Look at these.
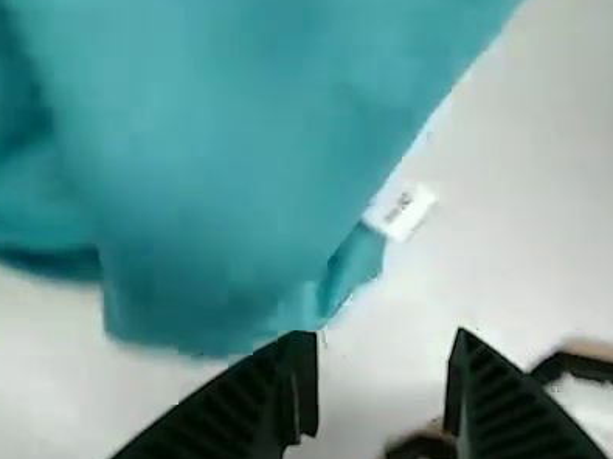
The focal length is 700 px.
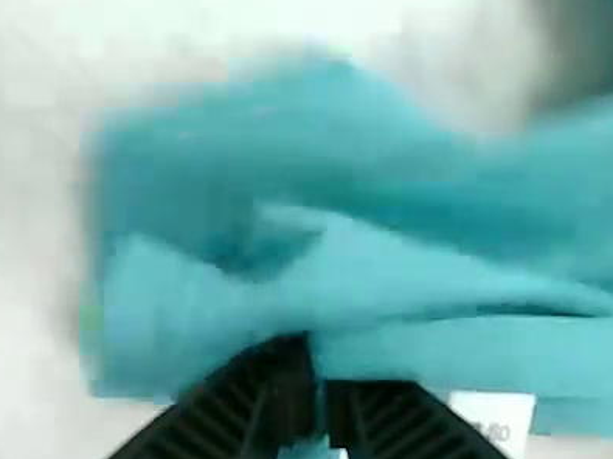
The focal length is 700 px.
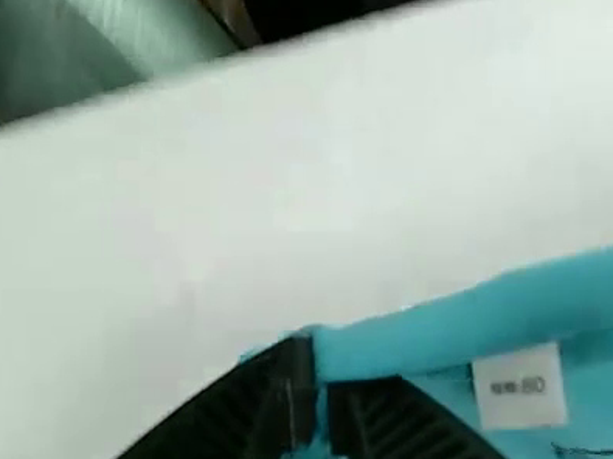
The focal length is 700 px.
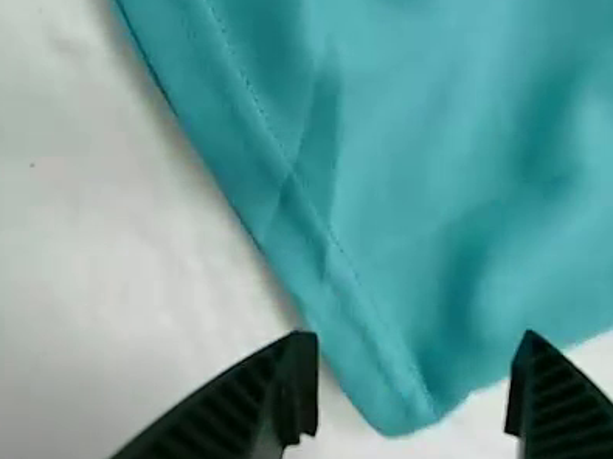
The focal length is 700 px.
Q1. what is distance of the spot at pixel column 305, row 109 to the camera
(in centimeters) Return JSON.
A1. {"result_cm": 17.7}

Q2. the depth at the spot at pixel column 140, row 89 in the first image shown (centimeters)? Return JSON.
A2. {"result_cm": 15.9}

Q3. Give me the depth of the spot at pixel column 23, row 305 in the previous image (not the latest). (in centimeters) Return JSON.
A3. {"result_cm": 42.9}

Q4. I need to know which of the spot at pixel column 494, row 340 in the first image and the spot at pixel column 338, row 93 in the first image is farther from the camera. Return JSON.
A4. {"result": "spot at pixel column 494, row 340 in the first image"}

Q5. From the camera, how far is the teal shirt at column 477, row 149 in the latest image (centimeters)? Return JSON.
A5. {"result_cm": 18.1}

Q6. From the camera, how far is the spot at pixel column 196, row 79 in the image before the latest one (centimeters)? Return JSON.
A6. {"result_cm": 45.8}

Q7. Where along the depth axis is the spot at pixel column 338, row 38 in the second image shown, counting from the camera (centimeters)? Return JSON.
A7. {"result_cm": 15.9}

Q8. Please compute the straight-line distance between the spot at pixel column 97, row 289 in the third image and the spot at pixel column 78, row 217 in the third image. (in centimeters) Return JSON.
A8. {"result_cm": 5.5}

